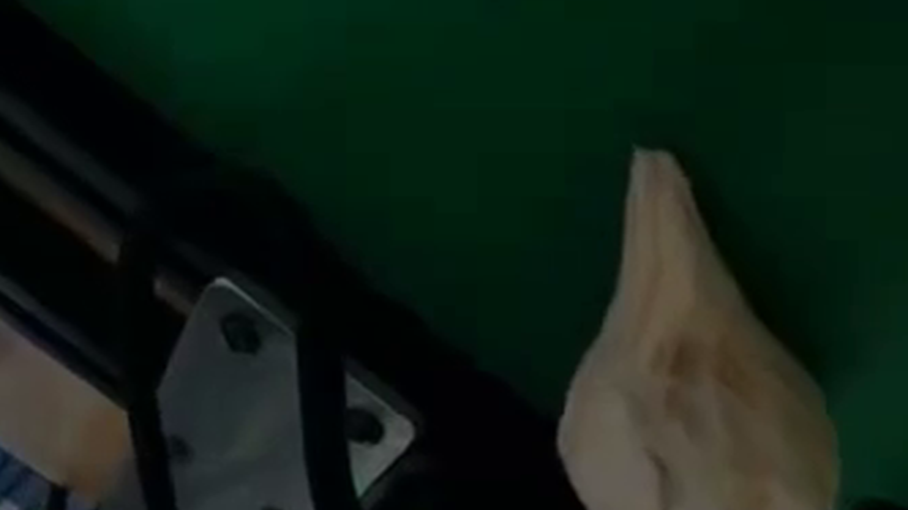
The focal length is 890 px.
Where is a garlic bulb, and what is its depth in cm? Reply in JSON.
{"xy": [699, 410], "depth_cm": 14.1}
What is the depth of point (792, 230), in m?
0.152
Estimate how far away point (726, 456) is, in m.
0.141
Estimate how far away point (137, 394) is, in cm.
21.4
